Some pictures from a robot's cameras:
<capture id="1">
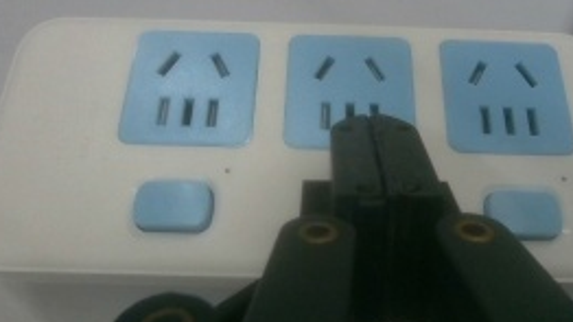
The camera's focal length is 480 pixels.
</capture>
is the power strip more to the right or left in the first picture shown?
left
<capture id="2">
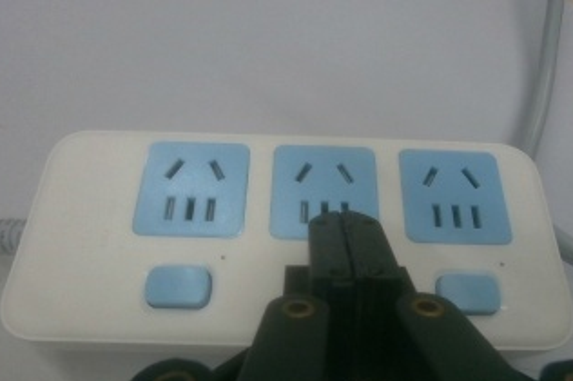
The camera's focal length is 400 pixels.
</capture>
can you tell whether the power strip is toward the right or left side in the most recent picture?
left
